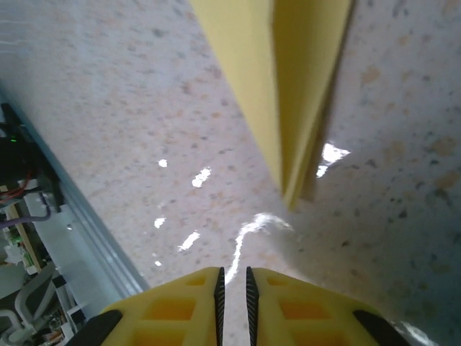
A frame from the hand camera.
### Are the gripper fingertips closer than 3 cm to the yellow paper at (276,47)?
Nope.

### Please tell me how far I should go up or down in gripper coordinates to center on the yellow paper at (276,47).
Up 7.0 cm.

